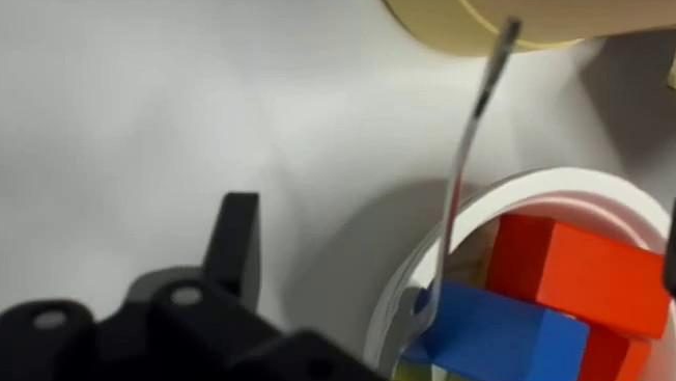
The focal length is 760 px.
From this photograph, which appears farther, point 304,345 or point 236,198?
point 236,198

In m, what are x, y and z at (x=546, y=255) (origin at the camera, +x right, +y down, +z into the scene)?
(0.068, 0.021, 0.253)

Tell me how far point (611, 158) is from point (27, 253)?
0.25 metres

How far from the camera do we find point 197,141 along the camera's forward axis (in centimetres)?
26.5

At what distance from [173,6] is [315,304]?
12.1 cm

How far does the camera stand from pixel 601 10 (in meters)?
0.23

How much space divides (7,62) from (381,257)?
153 mm

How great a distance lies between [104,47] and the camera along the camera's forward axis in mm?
248

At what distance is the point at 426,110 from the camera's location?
30.7cm

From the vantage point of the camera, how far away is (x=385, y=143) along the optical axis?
29.9 cm

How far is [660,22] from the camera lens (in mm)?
228

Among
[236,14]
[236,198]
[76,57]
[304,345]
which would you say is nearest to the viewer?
[304,345]

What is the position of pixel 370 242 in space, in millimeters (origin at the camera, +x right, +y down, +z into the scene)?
(12, 20, 299)

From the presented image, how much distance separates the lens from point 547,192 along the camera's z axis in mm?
263

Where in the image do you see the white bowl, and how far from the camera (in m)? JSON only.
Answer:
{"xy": [569, 181], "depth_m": 0.267}

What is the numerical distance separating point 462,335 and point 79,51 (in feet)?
0.52

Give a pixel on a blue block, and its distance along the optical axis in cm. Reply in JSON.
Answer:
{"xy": [499, 337], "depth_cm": 25.3}

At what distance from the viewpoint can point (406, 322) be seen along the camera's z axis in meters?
0.23

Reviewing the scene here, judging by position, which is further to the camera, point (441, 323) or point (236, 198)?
point (441, 323)
